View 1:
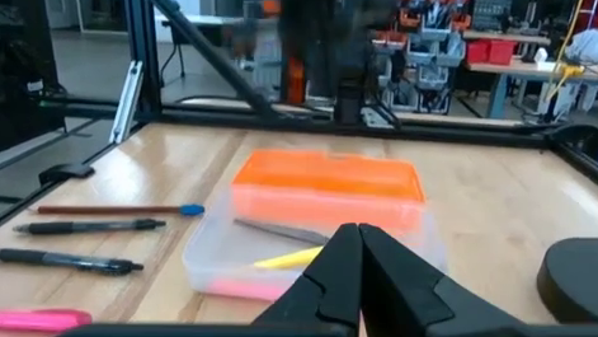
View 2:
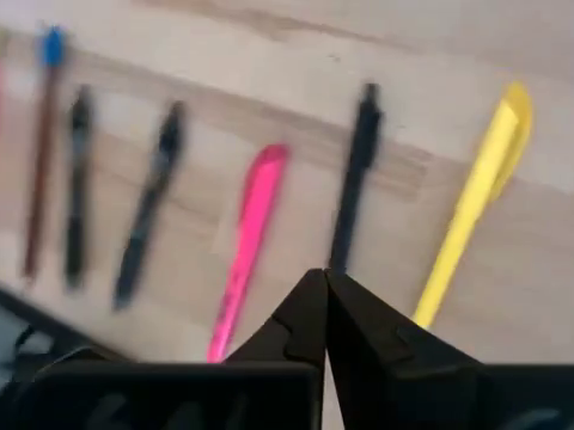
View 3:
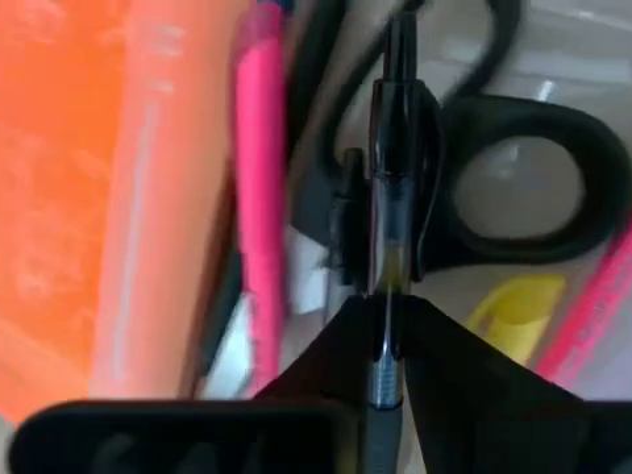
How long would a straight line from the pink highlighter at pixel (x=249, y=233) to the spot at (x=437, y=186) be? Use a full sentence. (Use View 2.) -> distance from the pink highlighter at pixel (x=249, y=233) to the spot at (x=437, y=186) is roughly 10.2 cm
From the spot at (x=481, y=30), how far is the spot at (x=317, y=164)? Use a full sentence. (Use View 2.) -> The distance of the spot at (x=481, y=30) from the spot at (x=317, y=164) is about 9.9 cm.
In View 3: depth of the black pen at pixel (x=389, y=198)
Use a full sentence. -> The black pen at pixel (x=389, y=198) lies at roughly 9.3 cm from the camera.
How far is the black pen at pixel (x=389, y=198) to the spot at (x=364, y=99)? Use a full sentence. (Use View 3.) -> The vector from the black pen at pixel (x=389, y=198) to the spot at (x=364, y=99) has a length of 2.7 cm.
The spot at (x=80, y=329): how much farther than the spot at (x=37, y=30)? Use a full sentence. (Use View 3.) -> From the viewpoint, the spot at (x=80, y=329) is farther than the spot at (x=37, y=30) by approximately 2.6 cm.
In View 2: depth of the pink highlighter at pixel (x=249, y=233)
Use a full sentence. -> Measured from the camera, the pink highlighter at pixel (x=249, y=233) is 21.7 cm away.
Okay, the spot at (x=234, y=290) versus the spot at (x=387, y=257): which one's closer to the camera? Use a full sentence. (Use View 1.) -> Between the spot at (x=234, y=290) and the spot at (x=387, y=257), the one more in the foreground is the spot at (x=387, y=257).
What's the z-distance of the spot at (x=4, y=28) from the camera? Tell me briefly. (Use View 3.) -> The spot at (x=4, y=28) sits 17.9 cm from the camera.
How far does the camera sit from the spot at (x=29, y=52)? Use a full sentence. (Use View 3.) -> The camera sees the spot at (x=29, y=52) at a depth of 17.5 cm.
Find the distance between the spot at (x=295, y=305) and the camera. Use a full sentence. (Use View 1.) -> Looking through the camera, the spot at (x=295, y=305) is about 6.3 cm away.
